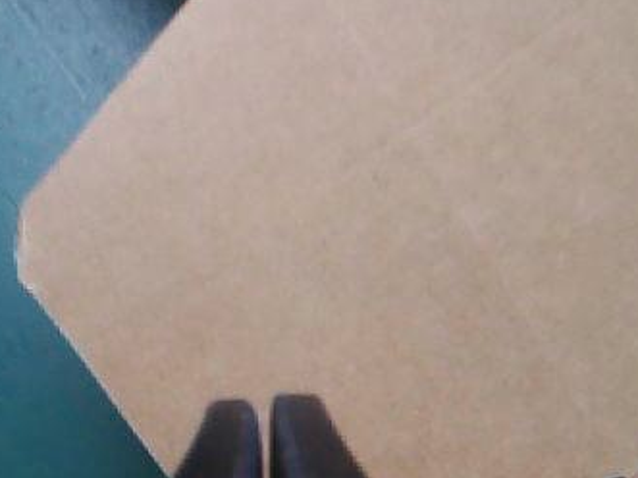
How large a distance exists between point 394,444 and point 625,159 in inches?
3.54

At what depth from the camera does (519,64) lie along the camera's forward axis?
0.234 meters

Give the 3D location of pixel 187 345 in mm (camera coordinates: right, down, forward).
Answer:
(-30, 25, 217)

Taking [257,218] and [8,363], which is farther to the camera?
[8,363]

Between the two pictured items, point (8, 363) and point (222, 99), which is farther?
point (8, 363)

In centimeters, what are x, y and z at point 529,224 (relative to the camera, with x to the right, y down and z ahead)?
(5.1, -0.4, 23.6)

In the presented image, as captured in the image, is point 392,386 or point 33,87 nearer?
point 392,386

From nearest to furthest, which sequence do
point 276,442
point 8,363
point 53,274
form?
point 276,442
point 53,274
point 8,363

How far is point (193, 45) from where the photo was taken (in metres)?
0.214

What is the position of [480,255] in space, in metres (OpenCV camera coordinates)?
(0.039, 0.004, 0.234)

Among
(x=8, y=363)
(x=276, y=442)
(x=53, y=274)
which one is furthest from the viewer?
(x=8, y=363)

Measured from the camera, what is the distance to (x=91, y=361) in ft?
0.695

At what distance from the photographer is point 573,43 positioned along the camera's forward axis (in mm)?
237

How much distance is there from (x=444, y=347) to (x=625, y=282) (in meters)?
0.049

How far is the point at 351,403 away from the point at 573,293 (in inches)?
2.41

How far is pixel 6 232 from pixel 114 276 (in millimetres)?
105

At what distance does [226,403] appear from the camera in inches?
4.54

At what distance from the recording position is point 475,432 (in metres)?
0.234

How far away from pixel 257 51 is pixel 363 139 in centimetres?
3.3

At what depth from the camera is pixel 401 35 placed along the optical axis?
22.7cm

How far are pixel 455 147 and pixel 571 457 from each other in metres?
0.081

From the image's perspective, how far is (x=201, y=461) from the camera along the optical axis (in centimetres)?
9.8

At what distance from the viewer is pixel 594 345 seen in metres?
0.240
